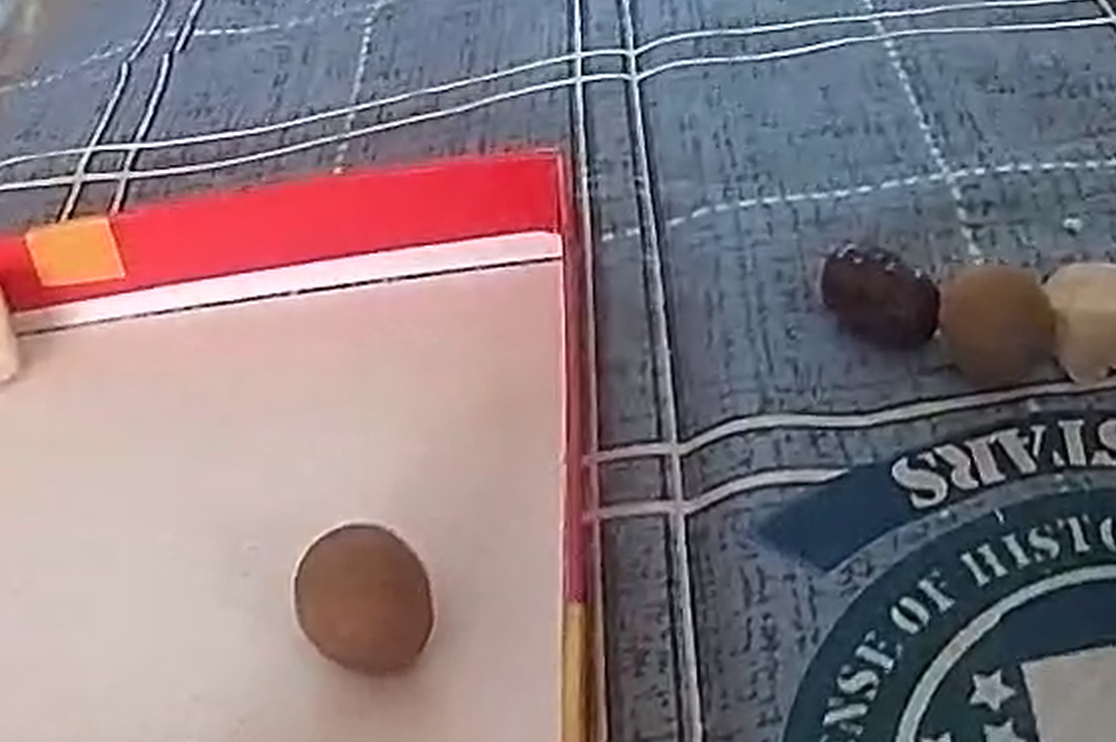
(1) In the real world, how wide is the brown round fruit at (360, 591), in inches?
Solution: 0.9 inches
